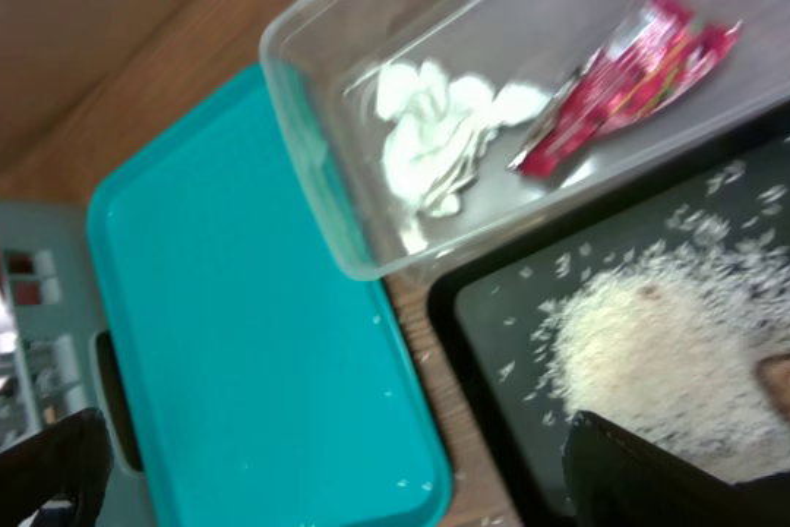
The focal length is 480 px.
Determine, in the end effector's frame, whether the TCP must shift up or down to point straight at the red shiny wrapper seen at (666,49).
Up

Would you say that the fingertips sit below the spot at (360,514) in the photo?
No

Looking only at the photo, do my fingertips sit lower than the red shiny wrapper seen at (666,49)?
Yes

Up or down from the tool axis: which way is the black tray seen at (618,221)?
Down

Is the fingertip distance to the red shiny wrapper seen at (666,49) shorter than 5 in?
No

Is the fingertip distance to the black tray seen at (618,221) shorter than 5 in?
No

